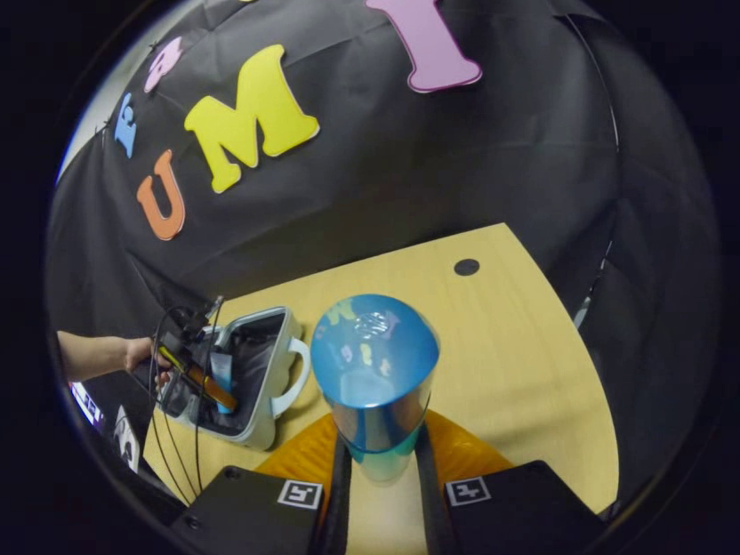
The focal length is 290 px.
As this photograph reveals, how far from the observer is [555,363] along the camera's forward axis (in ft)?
1.198

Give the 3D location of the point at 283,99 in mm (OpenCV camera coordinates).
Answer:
(-194, -466, 527)

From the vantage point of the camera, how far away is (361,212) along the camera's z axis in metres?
0.711

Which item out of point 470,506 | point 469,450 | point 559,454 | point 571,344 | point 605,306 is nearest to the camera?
point 470,506

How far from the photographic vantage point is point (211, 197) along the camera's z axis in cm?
66.8

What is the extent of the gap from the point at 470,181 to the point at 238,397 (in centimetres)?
76.9

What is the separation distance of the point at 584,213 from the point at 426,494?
917mm

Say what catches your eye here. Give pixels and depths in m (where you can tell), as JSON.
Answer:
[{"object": "counter", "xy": [523, 348], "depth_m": 0.410}, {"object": "open suitcase", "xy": [261, 374]}]

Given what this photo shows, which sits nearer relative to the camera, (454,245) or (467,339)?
(467,339)

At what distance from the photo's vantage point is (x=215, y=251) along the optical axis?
0.759 metres

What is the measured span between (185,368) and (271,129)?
0.607 m

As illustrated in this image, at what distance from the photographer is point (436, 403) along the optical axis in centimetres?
38.9

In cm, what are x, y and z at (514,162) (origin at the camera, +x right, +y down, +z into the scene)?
(34.8, -32.8, 60.2)

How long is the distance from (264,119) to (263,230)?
13.20 inches

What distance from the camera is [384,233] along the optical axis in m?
0.752

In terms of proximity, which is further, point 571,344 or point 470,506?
point 571,344

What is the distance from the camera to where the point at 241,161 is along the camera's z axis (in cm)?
62.3

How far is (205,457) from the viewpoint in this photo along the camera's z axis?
0.440 meters
